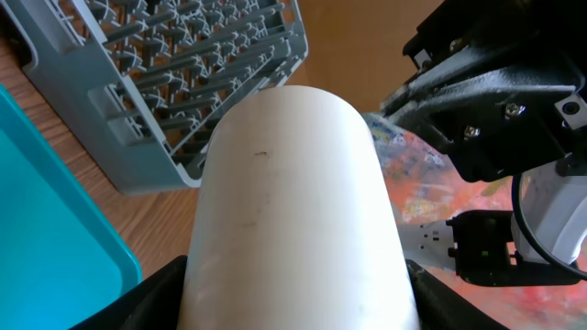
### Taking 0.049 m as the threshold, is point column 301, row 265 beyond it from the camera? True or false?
true

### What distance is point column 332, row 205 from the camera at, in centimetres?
7.2 cm

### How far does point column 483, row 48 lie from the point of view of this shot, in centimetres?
12.5 cm

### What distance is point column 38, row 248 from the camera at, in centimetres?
27.4 cm

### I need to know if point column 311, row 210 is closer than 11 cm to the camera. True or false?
true

